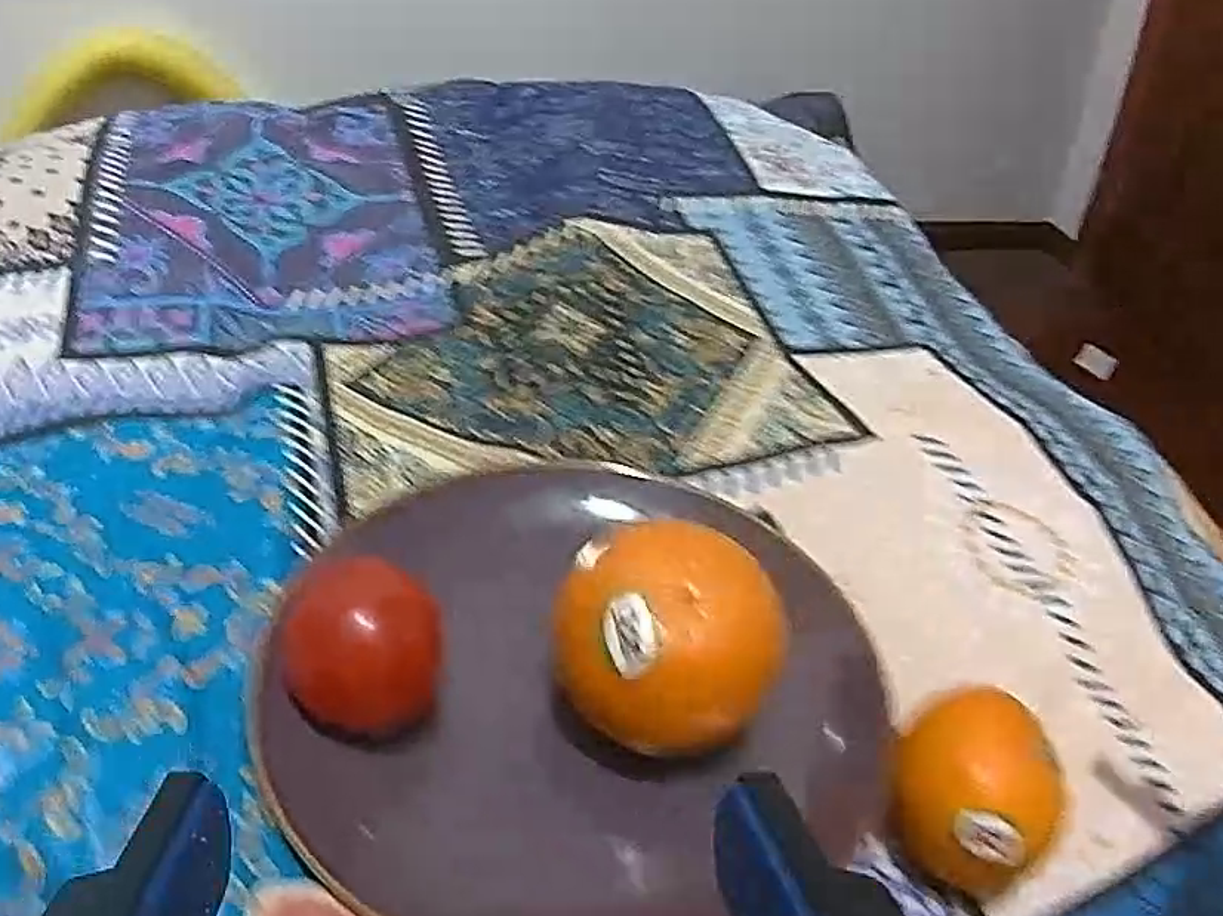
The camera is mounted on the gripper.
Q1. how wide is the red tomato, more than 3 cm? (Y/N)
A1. Y

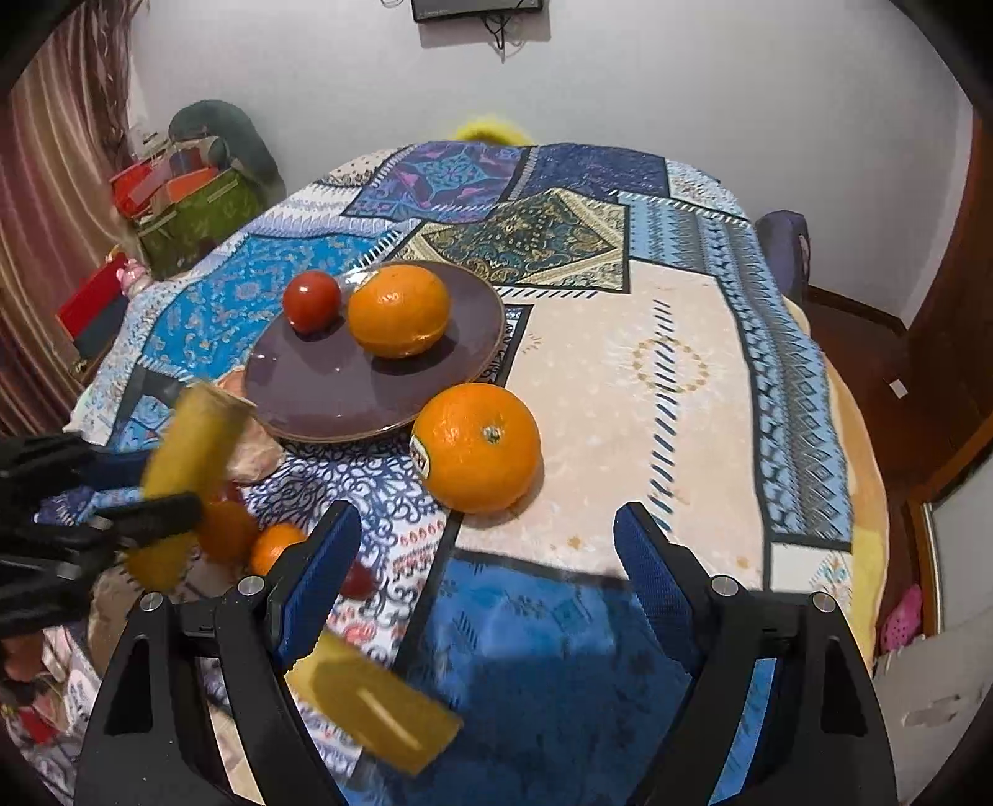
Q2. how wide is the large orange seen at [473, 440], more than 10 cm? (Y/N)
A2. N

